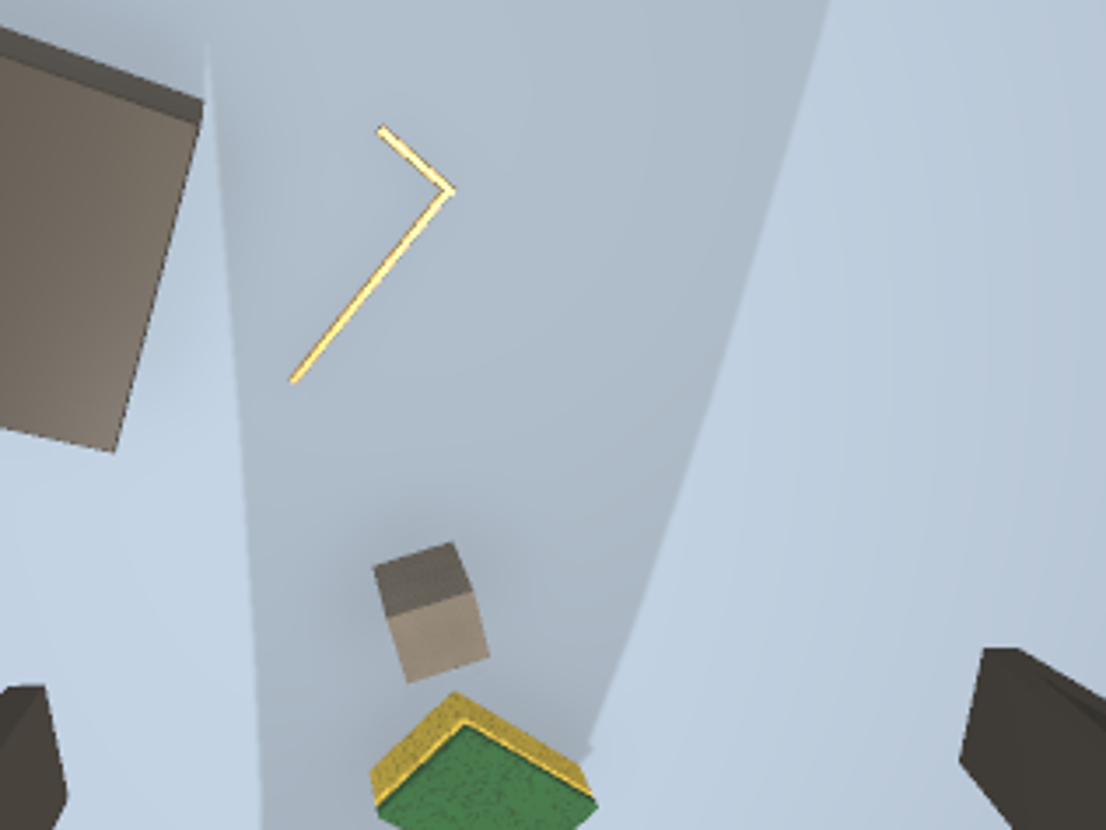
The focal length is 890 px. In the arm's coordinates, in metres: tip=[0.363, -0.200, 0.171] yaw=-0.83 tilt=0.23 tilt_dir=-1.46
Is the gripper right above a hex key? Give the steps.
Hex key: at (390, 260)
Where the gripper would land: (329, 256)
Gap right in the image ≈ 0.019 m
Gap up in the image ≈ -0.003 m
Image right, in the arm's axes = (cos(yaw), sin(yaw)) = (cos(-0.83), sin(-0.83)) = (0.675, -0.738)
Image up, in the arm's axes = (-sin(yaw), cos(yaw)) = (0.738, 0.675)
Move = gap right · image right + gap up · image up = 0.019 · (0.675, -0.738) + (-0.003) · (0.738, 0.675) = (0.011, -0.016) m
Goal = tip + move = (0.363, -0.200) + (0.011, -0.016) = (0.374, -0.216) m
Distance to move = √(0.011² + (-0.016)²) = 0.019 m
Lined up (within 0.02 m)? 0.019 < 0.02, so yes
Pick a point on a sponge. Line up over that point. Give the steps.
Sponge: at (481, 789)
Where the gripper would land: (329, 256)
Gap right in the image ≈ 0.043 m
Gap up in the image ≈ -0.226 m
Image right, in the arm's axes = (cos(yaw), sin(yaw)) = (cos(-0.83), sin(-0.83)) = (0.675, -0.738)
Image up, in the arm's axes = (-sin(yaw), cos(yaw)) = (0.738, 0.675)
Move = gap right · image right + gap up · image up = 0.043 · (0.675, -0.738) + (-0.226) · (0.738, 0.675) = (-0.138, -0.184) m
Goal = tip + move = (0.363, -0.200) + (-0.138, -0.184) = (0.225, -0.384) m
Distance to move = √((-0.138)² + (-0.184)²) = 0.230 m
Already lined up (within 0.02 m)? 0.230 ≥ 0.02, so no
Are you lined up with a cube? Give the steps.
Cube: at (432, 611)
Where the gripper would land: (329, 256)
Gap right in the image ≈ 0.023 m
Gap up in the image ≈ -0.123 m
Image right, in the arm's axes = (cos(yaw), sin(yaw)) = (cos(-0.83), sin(-0.83)) = (0.675, -0.738)
Image up, in the arm's axes = (-sin(yaw), cos(yaw)) = (0.738, 0.675)
Move = gap right · image right + gap up · image up = 0.023 · (0.675, -0.738) + (-0.123) · (0.738, 0.675) = (-0.075, -0.100) m
Goal = tip + move = (0.363, -0.200) + (-0.075, -0.100) = (0.288, -0.300) m
Distance to move = √((-0.075)² + (-0.100)²) = 0.125 m
Lined up (within 0.02 m)? 0.125 ≥ 0.02, so no
